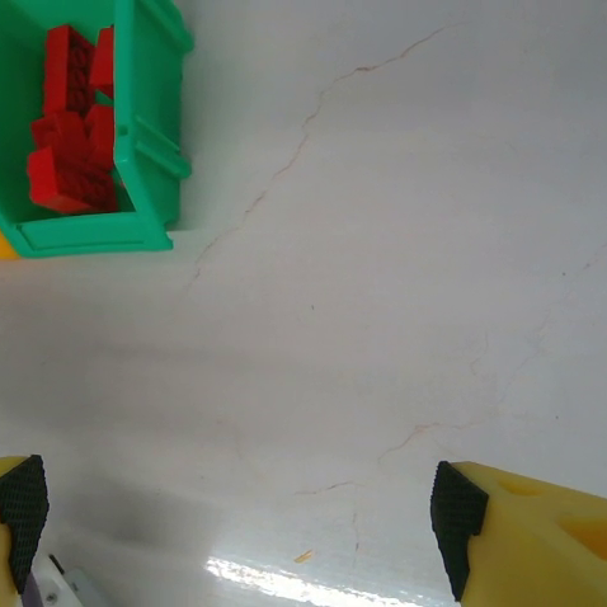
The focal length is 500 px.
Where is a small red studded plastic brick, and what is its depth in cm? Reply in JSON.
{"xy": [100, 79], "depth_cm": 32.9}
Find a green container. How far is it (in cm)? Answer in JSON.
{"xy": [151, 37], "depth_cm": 29.7}
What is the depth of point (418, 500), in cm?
26.8
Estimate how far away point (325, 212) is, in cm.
29.9
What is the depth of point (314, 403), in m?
0.29
